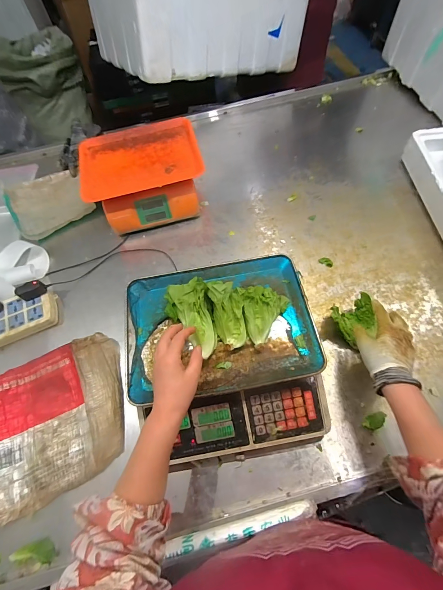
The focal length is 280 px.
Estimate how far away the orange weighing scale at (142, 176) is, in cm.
75.6
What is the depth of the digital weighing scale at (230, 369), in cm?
53.1
